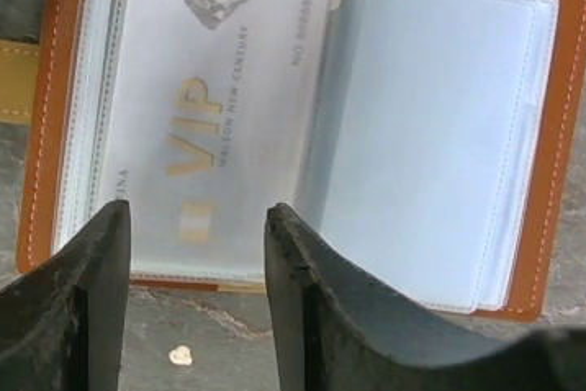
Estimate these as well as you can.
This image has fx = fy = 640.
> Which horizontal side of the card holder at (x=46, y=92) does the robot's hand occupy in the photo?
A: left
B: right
B
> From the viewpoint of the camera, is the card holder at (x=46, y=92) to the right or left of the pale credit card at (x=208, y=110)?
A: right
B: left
B
